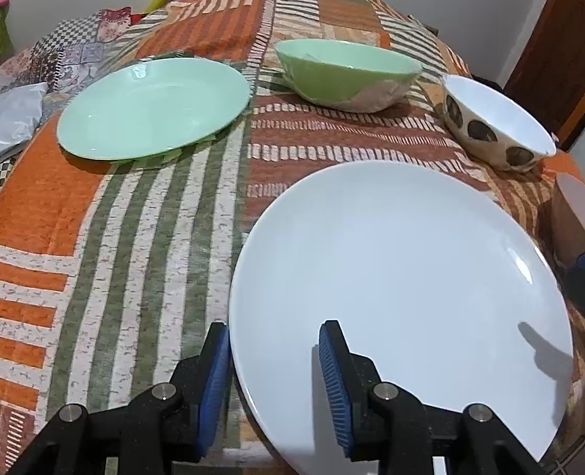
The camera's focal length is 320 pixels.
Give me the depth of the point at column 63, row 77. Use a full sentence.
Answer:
From the viewpoint of this photo, the point at column 63, row 77 is 633 mm away.
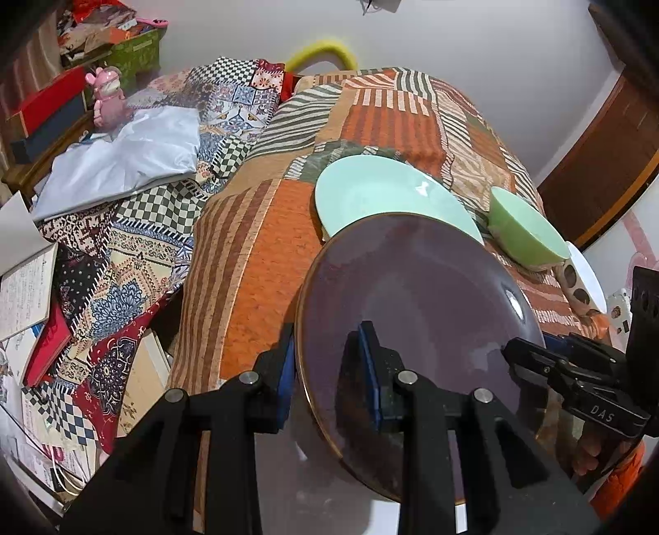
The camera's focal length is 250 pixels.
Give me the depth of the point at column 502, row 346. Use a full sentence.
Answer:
From the viewpoint of this photo, the point at column 502, row 346 is 147 mm away.
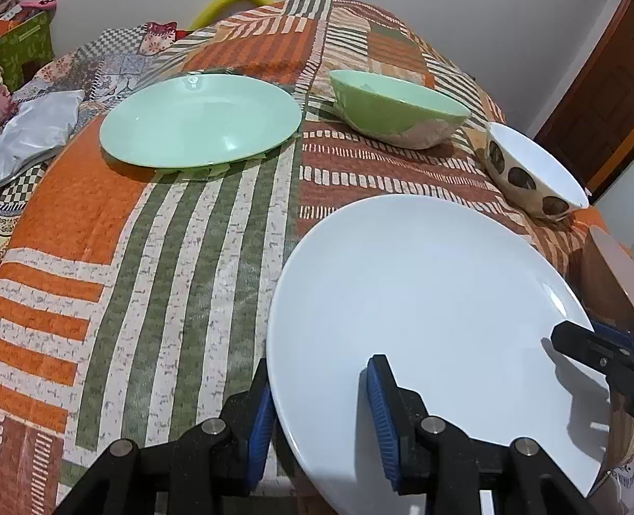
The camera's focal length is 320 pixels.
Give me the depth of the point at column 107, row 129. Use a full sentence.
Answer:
From the viewpoint of this photo, the point at column 107, row 129 is 216 mm away.
